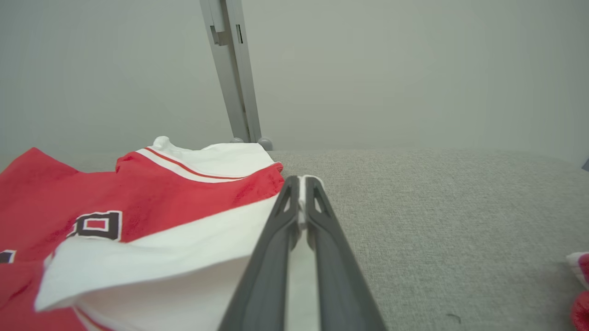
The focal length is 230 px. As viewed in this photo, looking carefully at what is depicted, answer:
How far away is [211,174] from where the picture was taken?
242mm

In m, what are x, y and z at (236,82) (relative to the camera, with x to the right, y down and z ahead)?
(-0.135, -0.193, 0.534)

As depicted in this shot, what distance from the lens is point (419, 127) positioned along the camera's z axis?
21.71 inches

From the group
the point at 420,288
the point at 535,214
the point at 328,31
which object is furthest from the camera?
the point at 328,31

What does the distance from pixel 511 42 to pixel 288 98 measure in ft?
1.57

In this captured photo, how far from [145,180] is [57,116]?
0.67m

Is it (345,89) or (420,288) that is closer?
(420,288)

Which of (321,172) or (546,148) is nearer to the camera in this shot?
(321,172)

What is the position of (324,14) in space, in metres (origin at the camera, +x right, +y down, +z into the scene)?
(0.062, -0.297, 0.445)

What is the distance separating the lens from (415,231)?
0.18 meters

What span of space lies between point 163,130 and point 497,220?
0.69m

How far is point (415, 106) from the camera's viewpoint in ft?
1.73

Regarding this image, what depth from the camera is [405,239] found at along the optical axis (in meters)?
0.17

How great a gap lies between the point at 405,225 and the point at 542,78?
0.59 m

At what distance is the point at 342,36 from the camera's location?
0.46m

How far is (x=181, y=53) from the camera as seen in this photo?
50.3 centimetres

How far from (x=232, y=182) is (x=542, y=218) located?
28.1cm

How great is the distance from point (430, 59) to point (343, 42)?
7.40 inches

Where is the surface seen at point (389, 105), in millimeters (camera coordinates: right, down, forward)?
(227, -137, 531)

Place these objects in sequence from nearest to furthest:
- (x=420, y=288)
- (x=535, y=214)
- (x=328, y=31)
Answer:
(x=420, y=288) < (x=535, y=214) < (x=328, y=31)

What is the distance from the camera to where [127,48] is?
0.50 metres

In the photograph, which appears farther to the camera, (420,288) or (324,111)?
(324,111)

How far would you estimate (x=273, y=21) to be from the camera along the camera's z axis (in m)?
0.46
